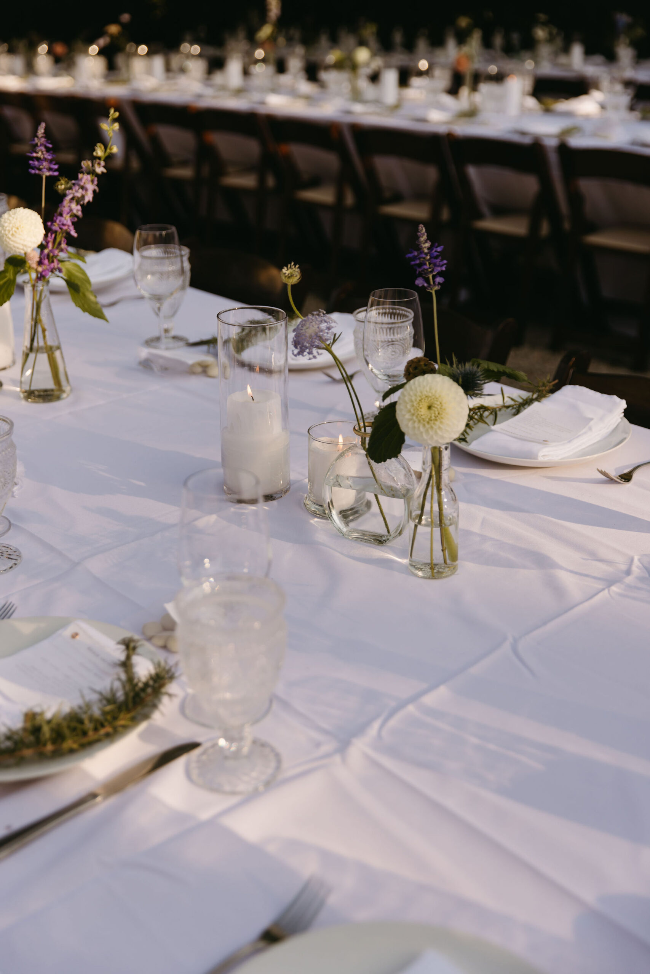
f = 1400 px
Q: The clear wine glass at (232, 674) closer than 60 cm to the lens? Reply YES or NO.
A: NO.
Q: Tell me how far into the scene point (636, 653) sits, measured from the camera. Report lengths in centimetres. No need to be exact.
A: 133
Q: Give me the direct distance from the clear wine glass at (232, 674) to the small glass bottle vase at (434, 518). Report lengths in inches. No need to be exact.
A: 15
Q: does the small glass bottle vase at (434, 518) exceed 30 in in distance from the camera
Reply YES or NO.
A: YES.
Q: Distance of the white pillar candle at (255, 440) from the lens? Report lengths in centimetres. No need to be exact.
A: 155
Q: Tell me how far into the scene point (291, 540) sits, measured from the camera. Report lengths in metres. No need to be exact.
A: 1.50
